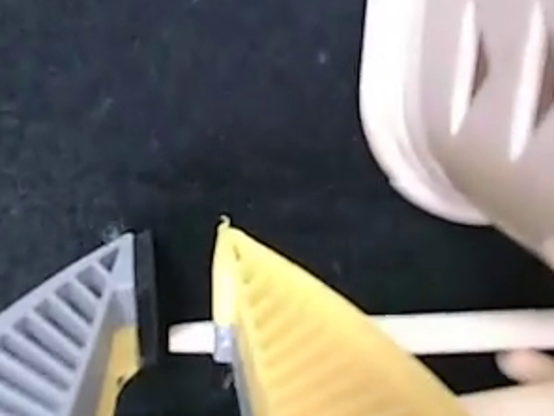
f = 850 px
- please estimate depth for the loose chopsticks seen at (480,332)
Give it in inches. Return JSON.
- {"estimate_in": 4.9}
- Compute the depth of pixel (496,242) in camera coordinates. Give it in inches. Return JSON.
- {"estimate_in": 4.9}
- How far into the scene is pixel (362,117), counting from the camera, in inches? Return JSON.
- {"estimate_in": 4.6}
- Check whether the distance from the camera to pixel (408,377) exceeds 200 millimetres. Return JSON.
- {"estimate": false}
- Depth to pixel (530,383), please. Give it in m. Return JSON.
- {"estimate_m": 0.129}
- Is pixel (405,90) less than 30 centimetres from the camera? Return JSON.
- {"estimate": true}
